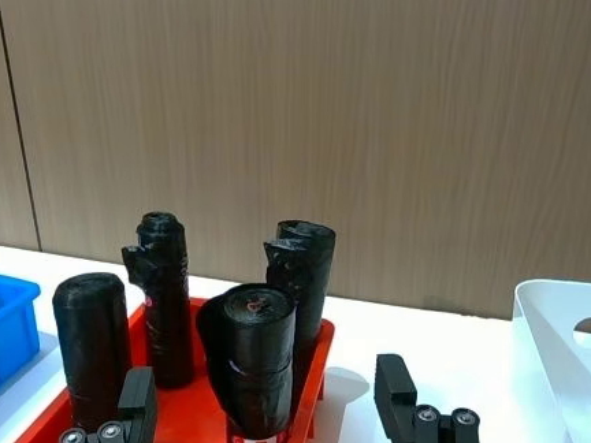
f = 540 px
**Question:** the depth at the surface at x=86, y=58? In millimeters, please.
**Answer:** Around 616 millimeters

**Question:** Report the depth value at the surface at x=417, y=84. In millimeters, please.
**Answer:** Around 544 millimeters

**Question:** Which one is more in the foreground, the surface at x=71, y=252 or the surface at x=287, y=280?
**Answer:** The surface at x=287, y=280

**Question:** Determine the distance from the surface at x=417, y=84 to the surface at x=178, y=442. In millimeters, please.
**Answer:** Around 398 millimeters

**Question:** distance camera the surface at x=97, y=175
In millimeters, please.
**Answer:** Around 674 millimeters

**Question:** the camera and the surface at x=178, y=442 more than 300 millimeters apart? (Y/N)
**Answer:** Y

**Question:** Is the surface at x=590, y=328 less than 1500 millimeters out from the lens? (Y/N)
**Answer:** Y

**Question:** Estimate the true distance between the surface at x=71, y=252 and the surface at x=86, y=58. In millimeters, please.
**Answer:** Around 272 millimeters

